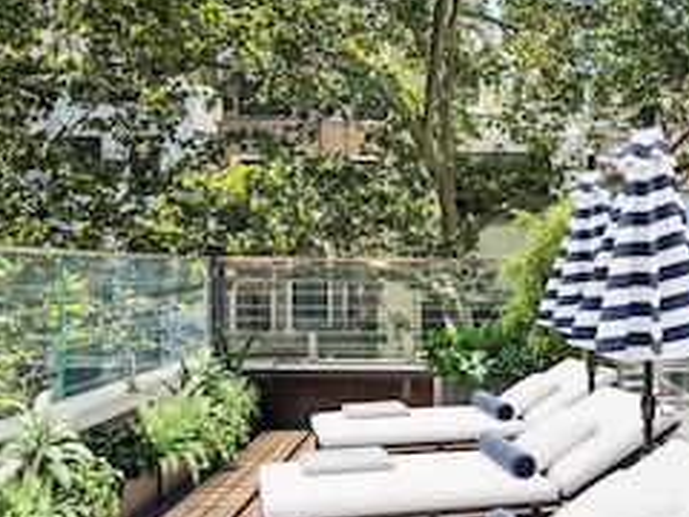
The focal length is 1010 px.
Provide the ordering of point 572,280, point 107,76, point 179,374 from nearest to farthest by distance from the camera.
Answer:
point 572,280
point 179,374
point 107,76

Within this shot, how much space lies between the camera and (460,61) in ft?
45.5

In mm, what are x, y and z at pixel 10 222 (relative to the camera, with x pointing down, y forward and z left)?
(-434, 12983, 4048)

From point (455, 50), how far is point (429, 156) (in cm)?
169

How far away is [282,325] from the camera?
10714 mm

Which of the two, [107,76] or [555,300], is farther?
[107,76]

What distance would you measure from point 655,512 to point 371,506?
1889 millimetres

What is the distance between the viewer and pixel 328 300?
10853 millimetres

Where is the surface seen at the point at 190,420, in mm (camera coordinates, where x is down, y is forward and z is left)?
(1114, 7087, 1029)

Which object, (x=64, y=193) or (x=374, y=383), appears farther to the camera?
(x=64, y=193)

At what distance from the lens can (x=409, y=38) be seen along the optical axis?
41.1 feet

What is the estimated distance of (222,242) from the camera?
42.5 feet

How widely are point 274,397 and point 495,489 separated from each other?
5.28m

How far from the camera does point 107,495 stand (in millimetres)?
5282

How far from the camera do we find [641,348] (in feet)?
13.6

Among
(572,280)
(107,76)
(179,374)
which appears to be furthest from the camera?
(107,76)

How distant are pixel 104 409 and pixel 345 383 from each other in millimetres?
3675

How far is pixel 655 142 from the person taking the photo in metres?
4.22

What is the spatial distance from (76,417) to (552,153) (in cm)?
946

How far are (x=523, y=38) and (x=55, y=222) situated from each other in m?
6.67

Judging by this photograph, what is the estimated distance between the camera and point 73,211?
43.8ft

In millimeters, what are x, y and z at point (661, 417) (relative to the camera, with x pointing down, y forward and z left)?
(815, 5018, -1625)

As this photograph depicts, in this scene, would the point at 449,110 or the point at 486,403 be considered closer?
the point at 486,403
